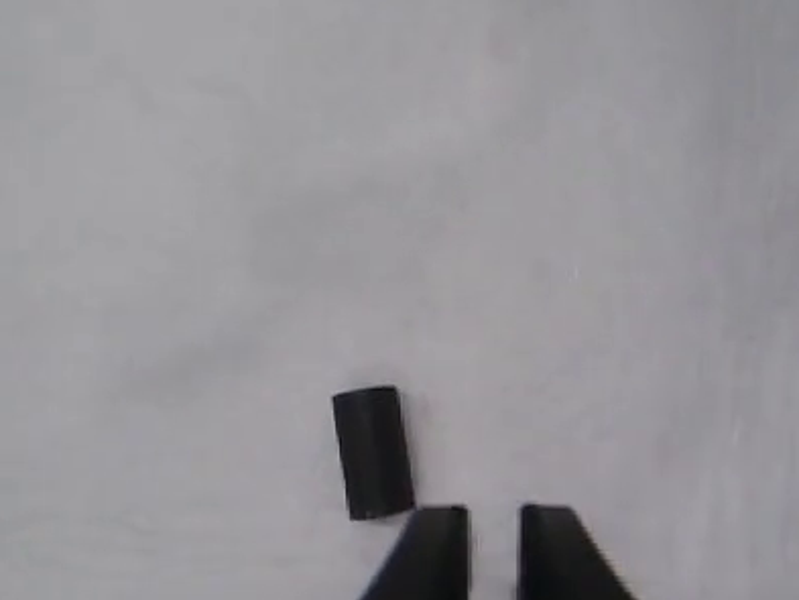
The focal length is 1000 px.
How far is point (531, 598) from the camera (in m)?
0.100
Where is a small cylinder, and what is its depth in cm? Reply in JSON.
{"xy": [369, 413], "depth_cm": 26.4}
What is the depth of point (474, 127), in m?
0.294
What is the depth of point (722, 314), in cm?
29.1
